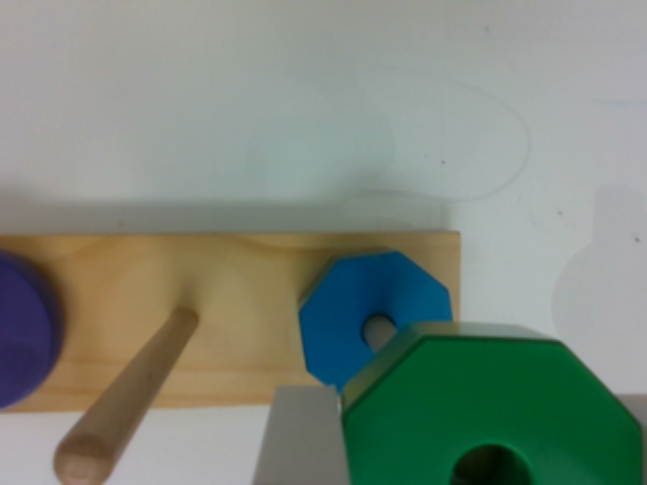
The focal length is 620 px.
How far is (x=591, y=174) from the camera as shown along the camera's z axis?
0.327m

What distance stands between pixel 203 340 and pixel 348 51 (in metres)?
0.162

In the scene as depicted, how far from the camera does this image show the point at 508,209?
0.325 metres

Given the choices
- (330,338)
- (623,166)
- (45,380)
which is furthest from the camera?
(623,166)

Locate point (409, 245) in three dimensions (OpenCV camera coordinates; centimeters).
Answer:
(4.2, 0.2, 30.7)

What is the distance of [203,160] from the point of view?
1.028 feet

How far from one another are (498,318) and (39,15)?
27.6 centimetres

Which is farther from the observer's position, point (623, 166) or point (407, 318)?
point (623, 166)

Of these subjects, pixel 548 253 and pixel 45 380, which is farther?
pixel 548 253

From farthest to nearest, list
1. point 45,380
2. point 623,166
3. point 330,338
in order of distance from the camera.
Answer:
point 623,166
point 45,380
point 330,338

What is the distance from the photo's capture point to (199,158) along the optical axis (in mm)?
313

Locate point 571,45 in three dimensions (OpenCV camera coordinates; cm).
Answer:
(12.6, -10.1, 32.1)

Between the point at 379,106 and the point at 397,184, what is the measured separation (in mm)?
41

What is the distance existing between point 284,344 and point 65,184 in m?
0.134

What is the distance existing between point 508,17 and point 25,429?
1.058 ft

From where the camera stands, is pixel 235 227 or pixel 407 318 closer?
pixel 407 318

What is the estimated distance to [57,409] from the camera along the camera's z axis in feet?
0.997

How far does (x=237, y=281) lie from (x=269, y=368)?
0.046 meters

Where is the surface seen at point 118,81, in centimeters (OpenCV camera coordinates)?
(-10.2, -7.9, 30.8)

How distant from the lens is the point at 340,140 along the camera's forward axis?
31.7 centimetres

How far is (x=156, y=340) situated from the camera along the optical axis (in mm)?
242

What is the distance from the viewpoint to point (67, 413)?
31.7 cm

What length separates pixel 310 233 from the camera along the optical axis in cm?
30.4
